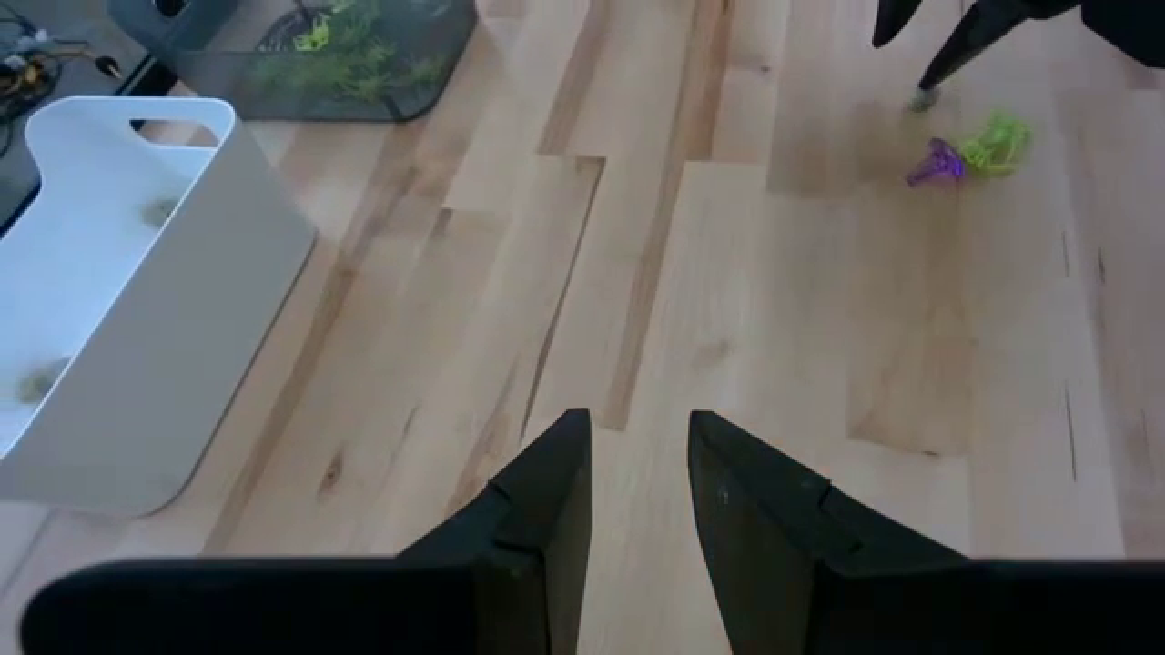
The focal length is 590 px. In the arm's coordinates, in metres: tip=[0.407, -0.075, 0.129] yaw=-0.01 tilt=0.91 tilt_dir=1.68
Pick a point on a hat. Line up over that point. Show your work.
Hat: at (938, 164)
Spot straight below the gripper: (669, 568)
Error right in the image ≈ 0.143 m
Error up in the image ≈ 0.177 m
Image right, in the arm's axes = (cos(yaw), sin(yaw)) = (cos(-0.01), sin(-0.01)) = (1.000, -0.010)
Image up, in the arm's axes = (-sin(yaw), cos(yaw)) = (0.010, 1.000)
Move = error right * image right + error up * image up = 0.143 * (1.000, -0.010) + 0.177 * (0.010, 1.000) = (0.145, 0.176) m
Goal = tip + move = (0.407, -0.075) + (0.145, 0.176) = (0.552, 0.101) m
Distance to move = sqrt(0.145^2 + 0.176^2) = 0.228 m
Lined up to begin with (within 0.02 m)? 0.228 >= 0.02, so no
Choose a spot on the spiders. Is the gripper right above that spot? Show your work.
Spiders: at (996, 141)
Spot straight below the gripper: (669, 568)
Error right in the image ≈ 0.169 m
Error up in the image ≈ 0.183 m
Image right, in the arm's axes = (cos(yaw), sin(yaw)) = (cos(-0.01), sin(-0.01)) = (1.000, -0.010)
Image up, in the arm's axes = (-sin(yaw), cos(yaw)) = (0.010, 1.000)
Move = error right * image right + error up * image up = 0.169 * (1.000, -0.010) + 0.183 * (0.010, 1.000) = (0.171, 0.181) m
Goal = tip + move = (0.407, -0.075) + (0.171, 0.181) = (0.578, 0.106) m
Distance to move = sqrt(0.171^2 + 0.181^2) = 0.249 m
Lined up (within 0.02 m)? 0.249 >= 0.02, so no
